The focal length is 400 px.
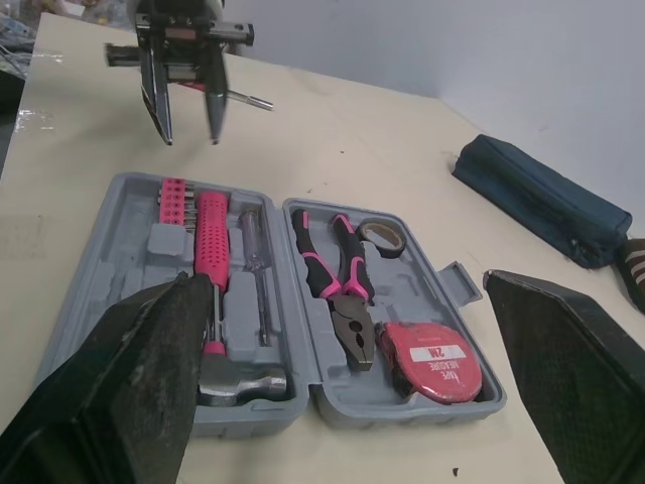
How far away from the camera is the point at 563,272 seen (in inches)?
17.71

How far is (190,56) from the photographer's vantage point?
30.9 cm

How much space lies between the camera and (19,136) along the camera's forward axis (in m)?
0.326

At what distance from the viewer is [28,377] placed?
0.595 feet

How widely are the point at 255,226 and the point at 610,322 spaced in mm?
259

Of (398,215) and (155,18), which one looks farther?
(398,215)

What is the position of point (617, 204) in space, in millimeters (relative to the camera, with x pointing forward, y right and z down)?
(639, 481, -60)

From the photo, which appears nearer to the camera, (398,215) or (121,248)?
(121,248)

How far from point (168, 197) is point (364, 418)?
7.89 inches

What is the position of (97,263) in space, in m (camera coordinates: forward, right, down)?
(0.226, -0.129, 0.013)

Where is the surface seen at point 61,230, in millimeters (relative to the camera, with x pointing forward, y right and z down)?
(259, -171, -7)

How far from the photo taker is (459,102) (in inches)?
35.03

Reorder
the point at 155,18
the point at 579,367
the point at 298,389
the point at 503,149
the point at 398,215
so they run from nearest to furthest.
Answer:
the point at 579,367 → the point at 298,389 → the point at 155,18 → the point at 398,215 → the point at 503,149

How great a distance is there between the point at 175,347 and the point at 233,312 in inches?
6.26

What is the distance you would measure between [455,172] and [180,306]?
22.03 inches

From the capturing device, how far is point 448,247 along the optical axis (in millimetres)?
405

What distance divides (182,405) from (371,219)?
30.1 cm

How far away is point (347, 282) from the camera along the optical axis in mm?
280

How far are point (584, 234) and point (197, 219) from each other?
17.66 inches

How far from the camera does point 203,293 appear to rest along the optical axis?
3.77 inches

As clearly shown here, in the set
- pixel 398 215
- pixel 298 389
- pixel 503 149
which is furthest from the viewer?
pixel 503 149

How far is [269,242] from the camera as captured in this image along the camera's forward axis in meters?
0.286

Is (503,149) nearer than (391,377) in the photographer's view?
No
